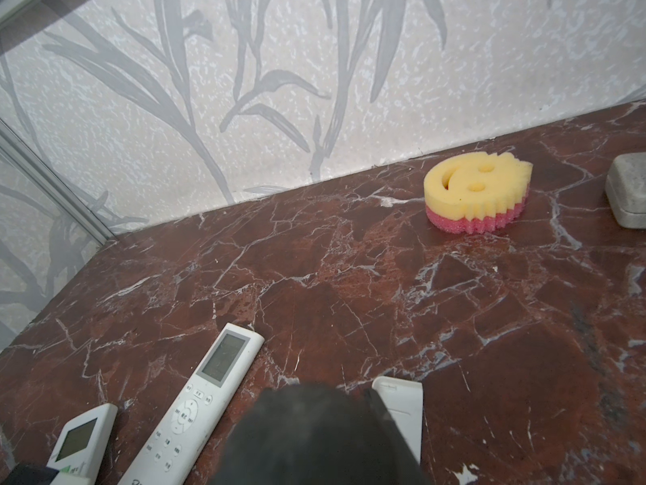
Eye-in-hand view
For this image, determine the depth of the spot at pixel (542, 263). [centimeters]
Answer:
About 25.7 cm.
What is the Euclidean distance between the spot at pixel (424, 339) and the spot at pixel (542, 263) in centimeters?
Answer:
About 12.9 cm.
Depth reading at the spot at pixel (586, 331) in centimeters?
Answer:
About 20.9 cm.
How much further away from here is the spot at pixel (397, 218) than the spot at pixel (424, 339) in centimeters?
Answer:
About 12.2 cm.
which of the spot at pixel (275, 96) and the spot at pixel (454, 399) does the camera see from farther away
Answer:
The spot at pixel (275, 96).
What's the length of the vector from the spot at pixel (454, 399) to the spot at pixel (491, 393) in centimeters?
Answer:
About 2.6 cm.
I'm checking: the spot at pixel (491, 393) further than 30 cm from the camera? (yes/no)
Answer:
No.
